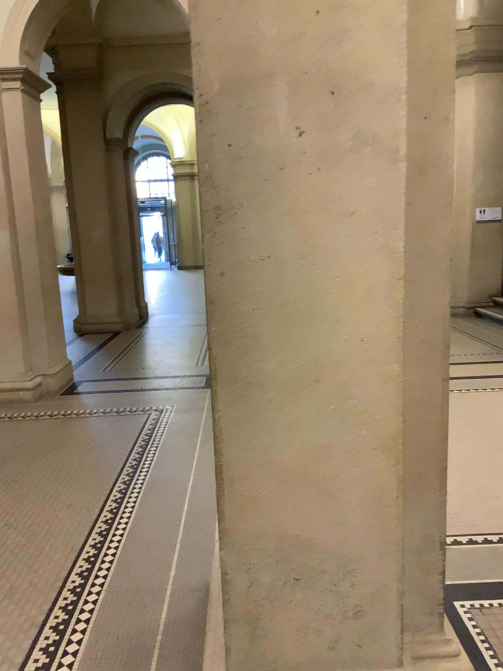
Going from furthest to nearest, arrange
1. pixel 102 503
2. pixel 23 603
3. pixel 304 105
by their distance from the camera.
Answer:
pixel 102 503 > pixel 23 603 > pixel 304 105

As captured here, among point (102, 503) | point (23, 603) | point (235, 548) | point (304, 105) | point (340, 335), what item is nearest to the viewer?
point (304, 105)

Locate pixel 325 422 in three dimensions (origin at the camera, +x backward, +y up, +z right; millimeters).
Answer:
(-1565, -263, 209)

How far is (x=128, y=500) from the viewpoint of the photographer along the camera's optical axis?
134 inches

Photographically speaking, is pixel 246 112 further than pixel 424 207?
No

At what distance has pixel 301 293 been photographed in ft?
4.92

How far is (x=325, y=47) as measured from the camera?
1.39m

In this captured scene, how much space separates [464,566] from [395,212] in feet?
6.35

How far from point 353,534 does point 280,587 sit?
10.7 inches

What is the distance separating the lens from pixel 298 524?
1620 millimetres

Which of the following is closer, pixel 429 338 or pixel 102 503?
pixel 429 338

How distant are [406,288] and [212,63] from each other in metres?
0.81

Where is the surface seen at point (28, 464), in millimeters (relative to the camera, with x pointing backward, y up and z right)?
(-4012, -975, -1592)

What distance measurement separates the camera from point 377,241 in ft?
4.84

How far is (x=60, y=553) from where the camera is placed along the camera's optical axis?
2.87 meters

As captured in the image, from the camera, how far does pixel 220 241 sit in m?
1.47

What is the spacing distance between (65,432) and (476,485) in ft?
10.5

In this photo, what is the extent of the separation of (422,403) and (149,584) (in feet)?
5.33

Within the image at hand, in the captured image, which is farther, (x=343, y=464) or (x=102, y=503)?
(x=102, y=503)

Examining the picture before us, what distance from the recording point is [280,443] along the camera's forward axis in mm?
1576

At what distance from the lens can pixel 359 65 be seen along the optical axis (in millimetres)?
1397

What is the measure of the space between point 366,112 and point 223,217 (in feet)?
1.48

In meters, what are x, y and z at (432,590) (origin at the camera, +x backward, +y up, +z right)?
(-1.83, -0.86, 0.60)
